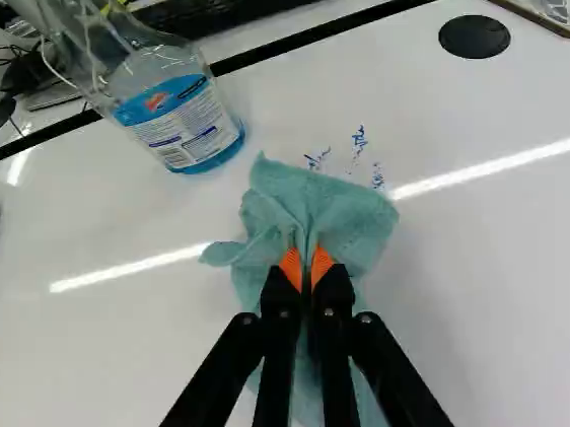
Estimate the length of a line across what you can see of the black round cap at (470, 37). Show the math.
Actual span ≈ 9.1 cm
Edge pixels: (438, 37), (510, 37)
Span in the image = 510 − 438 = 72 px
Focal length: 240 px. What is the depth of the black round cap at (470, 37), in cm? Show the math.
Depth = focal length × actual span / span in the image = 240 × 9.1 / 72 = 30.3 cm
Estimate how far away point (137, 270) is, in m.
0.28
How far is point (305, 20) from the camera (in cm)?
39.2
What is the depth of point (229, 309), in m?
0.25
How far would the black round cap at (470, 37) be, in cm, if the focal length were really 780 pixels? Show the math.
Depth = focal length × actual span / span in the image = 780 × 9.1 / 72 = 98.6 cm
